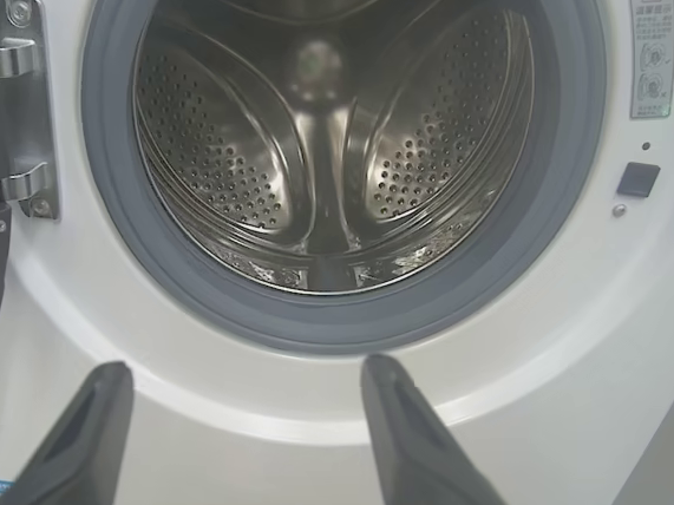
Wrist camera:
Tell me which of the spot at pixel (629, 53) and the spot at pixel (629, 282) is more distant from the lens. the spot at pixel (629, 282)
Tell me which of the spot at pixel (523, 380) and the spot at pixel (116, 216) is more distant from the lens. the spot at pixel (523, 380)
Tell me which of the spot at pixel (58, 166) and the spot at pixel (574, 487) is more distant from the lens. the spot at pixel (574, 487)
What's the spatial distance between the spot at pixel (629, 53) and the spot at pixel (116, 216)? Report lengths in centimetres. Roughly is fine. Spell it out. thirty-four centimetres
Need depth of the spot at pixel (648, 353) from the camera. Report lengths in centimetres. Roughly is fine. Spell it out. forty-six centimetres
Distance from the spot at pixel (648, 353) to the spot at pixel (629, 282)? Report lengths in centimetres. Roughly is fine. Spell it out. six centimetres
